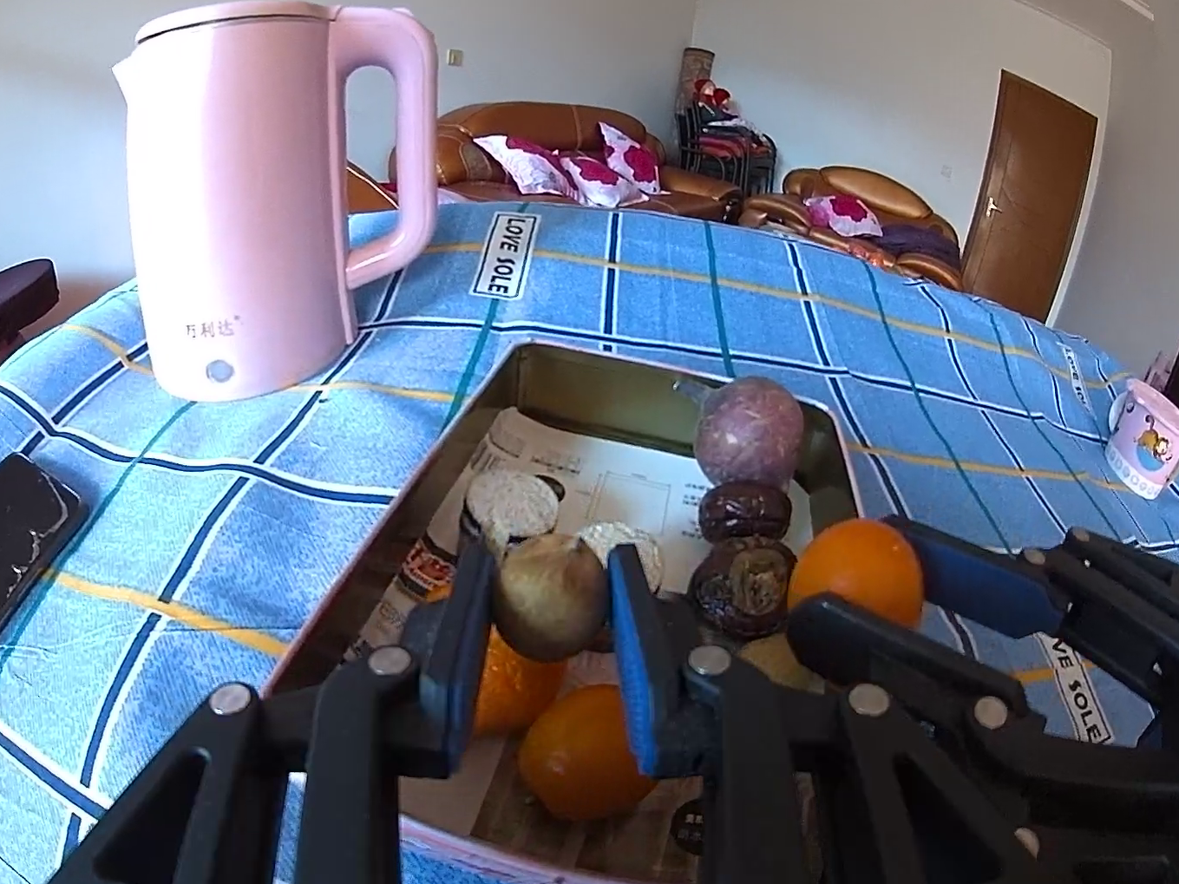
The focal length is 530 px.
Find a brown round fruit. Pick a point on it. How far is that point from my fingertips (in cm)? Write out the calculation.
Where the fingertips would meet: pixel (548, 564), depth ≈ 13.1 cm
Brown round fruit: pixel (550, 606), depth ≈ 10.2 cm
Forward = object depth − fingertip depth = 10.2 − 13.1 = -2.9 cm
Right of the fingertips ≈ 0.0 cm
Down from the fingertips ≈ 0.1 cm
Distance = √(forward² + right² + down²) = √((-2.9)² + 0.0² + 0.1²) = 2.9 cm
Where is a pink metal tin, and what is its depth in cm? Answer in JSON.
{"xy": [618, 366], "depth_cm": 22.8}
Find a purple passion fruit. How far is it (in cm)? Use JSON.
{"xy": [747, 429], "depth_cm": 18.7}
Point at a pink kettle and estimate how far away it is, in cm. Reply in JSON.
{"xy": [258, 198], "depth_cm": 21.9}
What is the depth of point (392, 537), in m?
0.15
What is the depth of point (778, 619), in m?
0.16
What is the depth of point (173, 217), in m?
0.20
